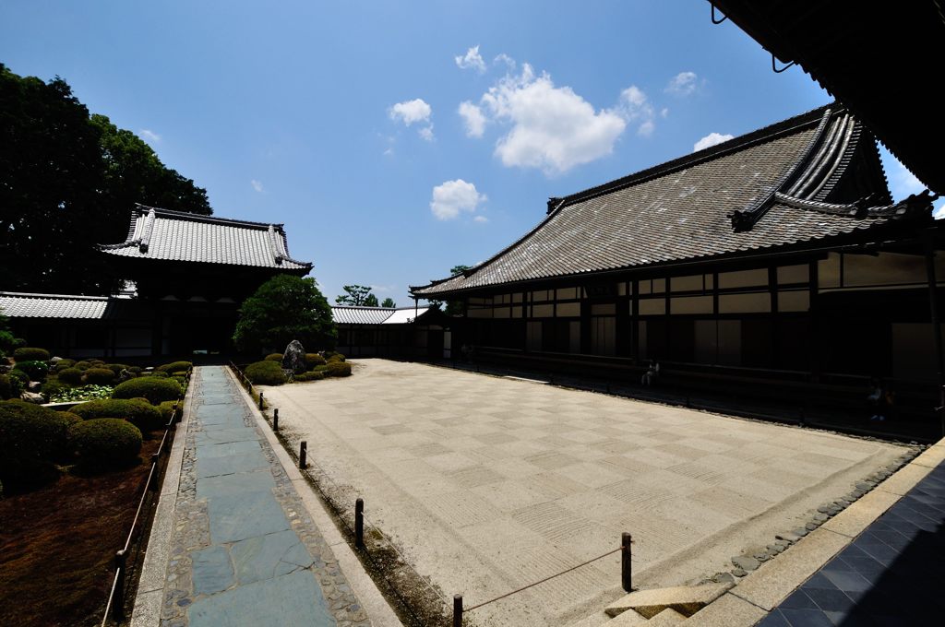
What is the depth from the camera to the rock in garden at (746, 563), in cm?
427.5
